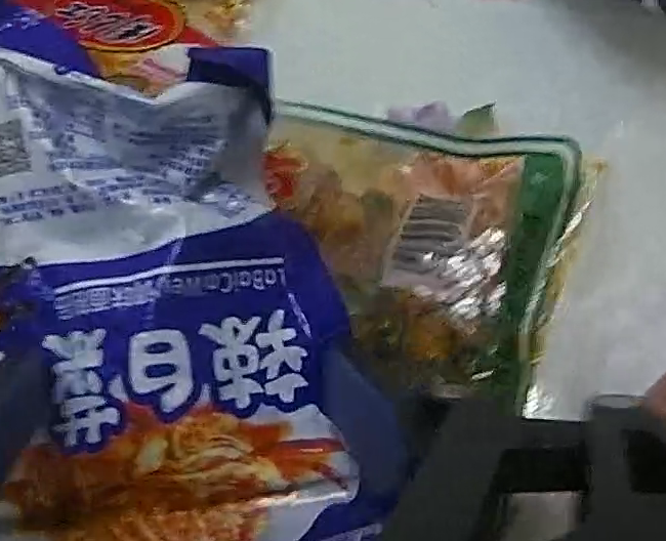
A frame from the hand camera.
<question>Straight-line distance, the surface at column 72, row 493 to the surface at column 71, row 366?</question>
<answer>2.5 cm</answer>
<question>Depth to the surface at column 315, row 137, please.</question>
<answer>19.5 cm</answer>
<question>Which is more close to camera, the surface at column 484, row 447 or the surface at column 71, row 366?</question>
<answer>The surface at column 484, row 447</answer>
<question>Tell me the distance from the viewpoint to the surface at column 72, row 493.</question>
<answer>13.6 cm</answer>
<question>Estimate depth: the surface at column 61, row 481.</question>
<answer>13.6 cm</answer>
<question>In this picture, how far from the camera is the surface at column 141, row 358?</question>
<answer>14.0 cm</answer>
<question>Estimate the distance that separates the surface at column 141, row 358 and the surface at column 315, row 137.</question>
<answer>8.1 cm</answer>
